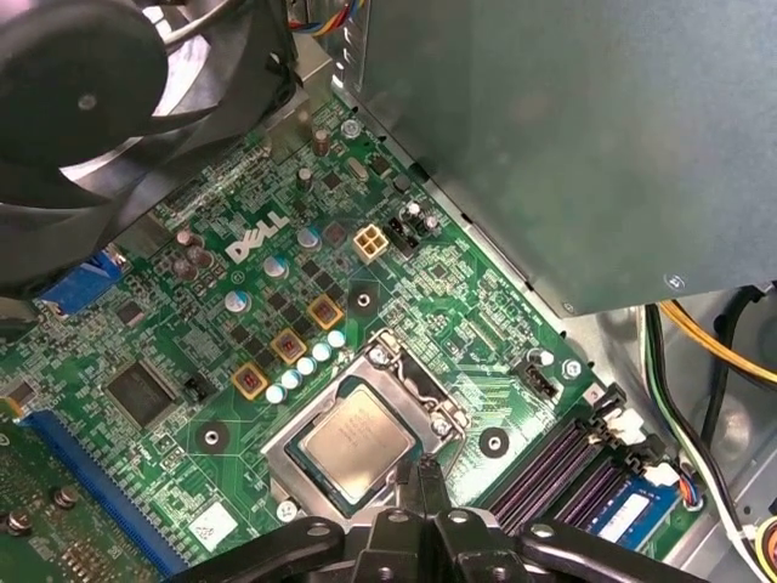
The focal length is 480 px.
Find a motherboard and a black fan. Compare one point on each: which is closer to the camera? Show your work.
Motherboard: at (317, 334), depth ~ 18.5 cm
Black fan: at (85, 69), depth ~ 8.5 cm
Depths: 8.5 < 18.5
Answer: black fan
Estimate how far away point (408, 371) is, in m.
0.187
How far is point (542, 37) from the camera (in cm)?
11.0
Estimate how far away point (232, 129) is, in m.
0.137
